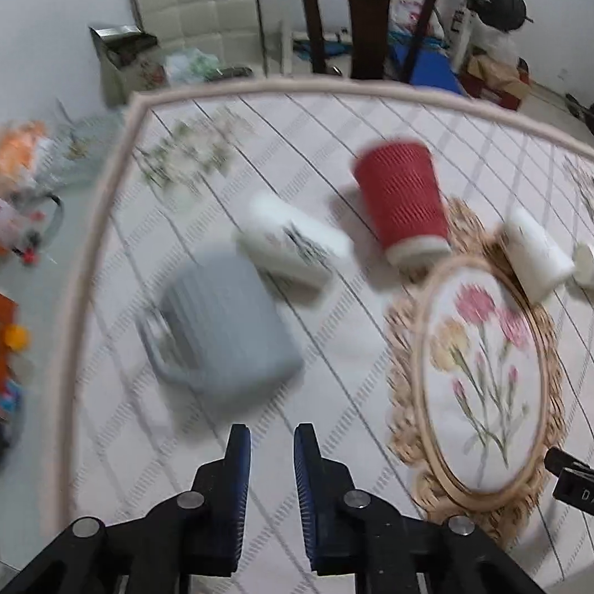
> If a crop box centered on the white paper cup at pixel x=537, y=256 were slid until it was centered on the white printed cup at pixel x=295, y=242, would it slide right or left?
Left
> If I'm looking into the lens and want the white paper cup at pixel x=537, y=256 moved next to the grey handled mug, do I move it to my left or right?
Right
> Two claims: the red ribbed paper cup at pixel x=403, y=200 is to the left of the grey handled mug, or the red ribbed paper cup at pixel x=403, y=200 is to the right of the grey handled mug, from the camera's view. Which direction appears in the true claim: right or left?
Right
